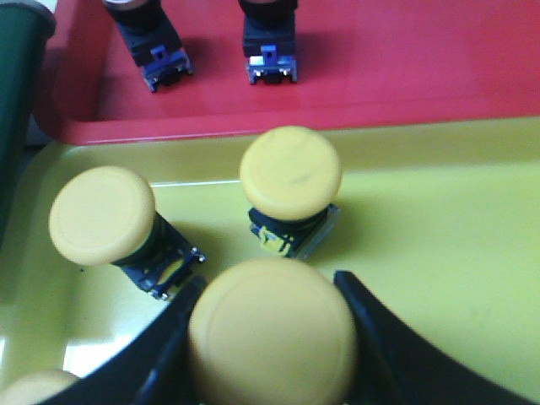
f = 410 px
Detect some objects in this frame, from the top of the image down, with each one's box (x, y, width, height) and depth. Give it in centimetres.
- red plastic tray: [35, 0, 505, 144], 26.0 cm
- yellow plastic tray: [0, 118, 540, 284], 21.8 cm

